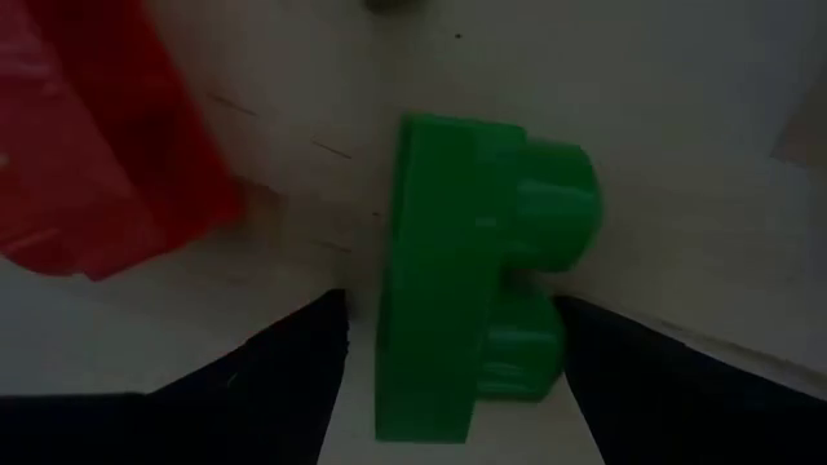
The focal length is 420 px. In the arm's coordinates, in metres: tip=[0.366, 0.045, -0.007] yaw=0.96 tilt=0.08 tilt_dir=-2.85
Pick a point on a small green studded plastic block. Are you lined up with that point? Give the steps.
Small green studded plastic block: at (478, 270)
Spot straight below the gripper: (457, 306)
Gap right in the picture ≈ 0.003 m
Gap up in the picture ≈ 0.020 m
Picture right, in the arm's axes = (cos(yaw), sin(yaw)) = (cos(0.96), sin(0.96)) = (0.574, 0.819)
Picture up, in the arm's axes = (-sin(yaw), cos(yaw)) = (-0.819, 0.574)
Move = gap right × picture right + gap up × picture up = 0.003 × (0.574, 0.819) + 0.020 × (-0.819, 0.574) = (-0.015, 0.014) m
Target = tip + move = (0.366, 0.045) + (-0.015, 0.014) = (0.351, 0.059) m
Distance to move = √((-0.015)² + 0.014²) = 0.021 m
Lined up (within 0.02 m)? 0.021 ≥ 0.02, so no
